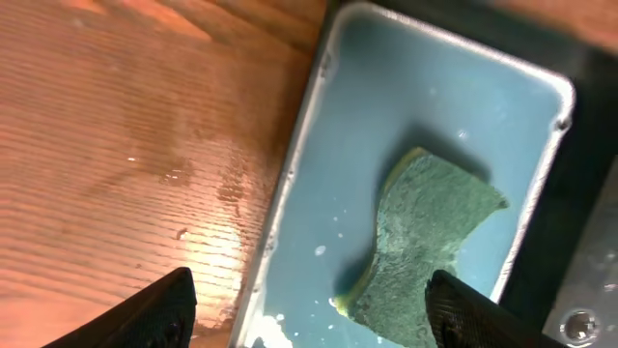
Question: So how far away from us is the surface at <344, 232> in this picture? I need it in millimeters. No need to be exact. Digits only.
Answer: 209

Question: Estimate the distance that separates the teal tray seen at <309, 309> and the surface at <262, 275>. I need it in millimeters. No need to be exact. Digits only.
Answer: 41

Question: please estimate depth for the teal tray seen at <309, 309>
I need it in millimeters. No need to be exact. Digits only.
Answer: 215

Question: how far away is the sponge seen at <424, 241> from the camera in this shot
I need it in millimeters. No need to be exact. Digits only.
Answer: 189

